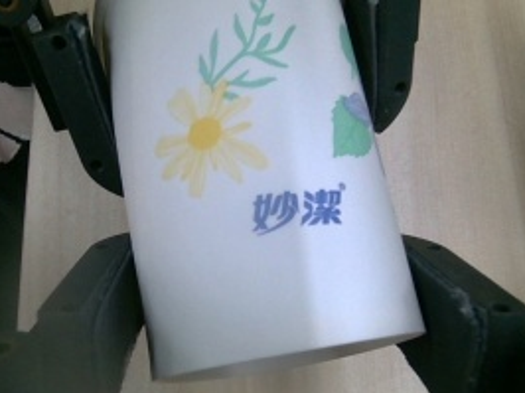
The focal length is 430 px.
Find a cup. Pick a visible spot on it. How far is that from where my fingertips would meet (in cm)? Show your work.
Where the fingertips would meet: at (258, 261), depth ≈ 11.2 cm
Cup: at (273, 263), depth ≈ 5.8 cm
Ahead = object depth − fingertip depth = 5.8 − 11.2 = -5.4 cm
Right of the fingertips ≈ -0.2 cm
Down from the fingertips ≈ -0.3 cm
Distance = √(ahead² + right² + down²) = √((-5.4)² + (-0.2)² + (-0.3)²) = 5.4 cm
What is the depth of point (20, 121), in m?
0.281
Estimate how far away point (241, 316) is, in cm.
5.8
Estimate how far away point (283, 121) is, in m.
0.062
